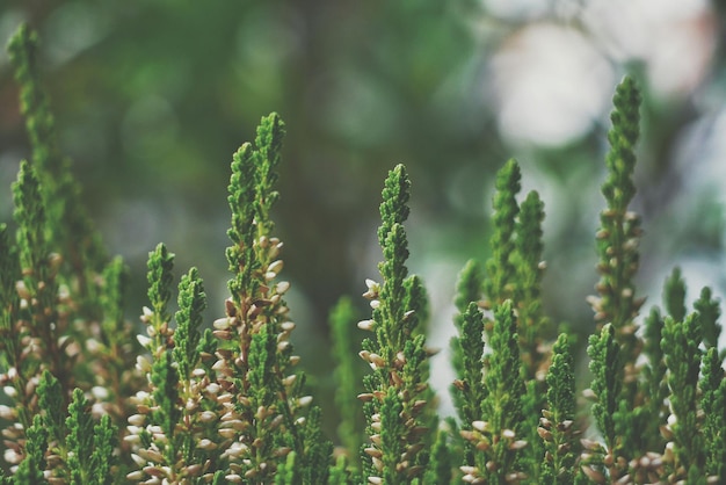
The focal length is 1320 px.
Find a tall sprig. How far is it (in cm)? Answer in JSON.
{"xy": [259, 330], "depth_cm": 32.9}
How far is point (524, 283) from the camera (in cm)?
36.8
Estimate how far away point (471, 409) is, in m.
0.34
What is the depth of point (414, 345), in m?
0.32
